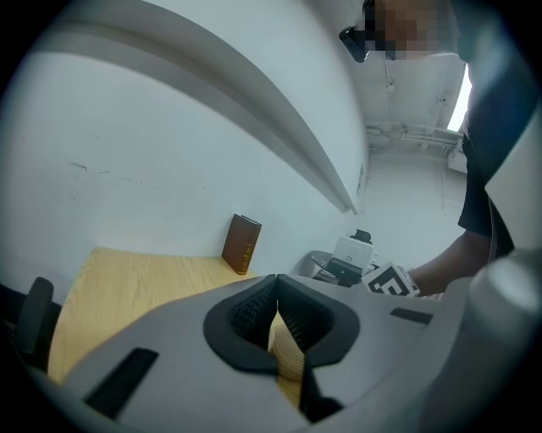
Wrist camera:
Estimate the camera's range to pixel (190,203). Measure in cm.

about 42.7 cm

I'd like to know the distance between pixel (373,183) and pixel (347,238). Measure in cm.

about 224.6 cm

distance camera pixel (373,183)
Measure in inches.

about 91.0 in

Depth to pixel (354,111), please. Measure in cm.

about 114.7 cm

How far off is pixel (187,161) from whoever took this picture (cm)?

about 38.4 cm

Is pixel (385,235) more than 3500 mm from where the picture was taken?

no

